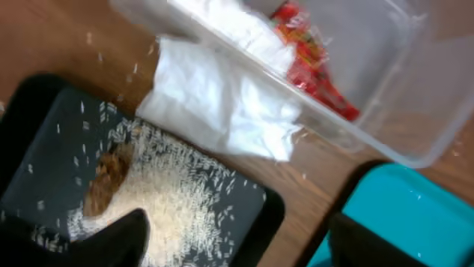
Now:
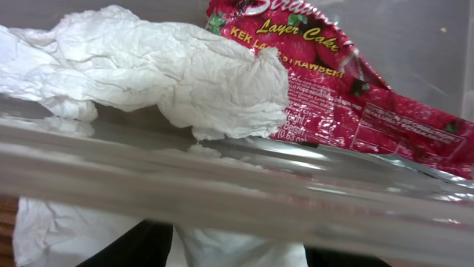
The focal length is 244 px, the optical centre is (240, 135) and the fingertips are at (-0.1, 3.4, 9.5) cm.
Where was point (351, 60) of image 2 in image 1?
[321, 63]
